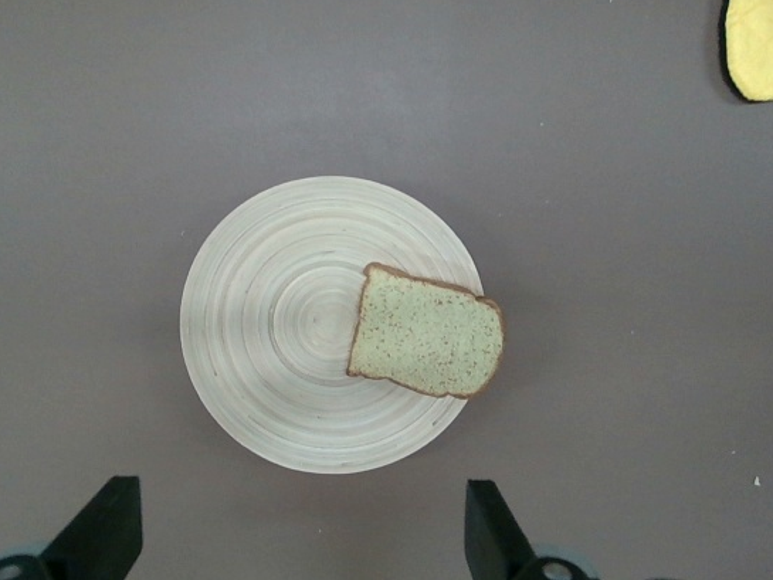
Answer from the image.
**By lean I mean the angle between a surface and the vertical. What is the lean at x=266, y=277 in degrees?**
77

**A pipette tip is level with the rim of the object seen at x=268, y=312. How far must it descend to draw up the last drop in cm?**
3

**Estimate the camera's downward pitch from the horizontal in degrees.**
79

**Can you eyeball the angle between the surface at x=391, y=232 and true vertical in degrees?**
70

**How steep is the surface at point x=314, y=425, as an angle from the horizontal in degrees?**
15

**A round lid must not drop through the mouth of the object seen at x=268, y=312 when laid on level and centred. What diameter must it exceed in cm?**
27

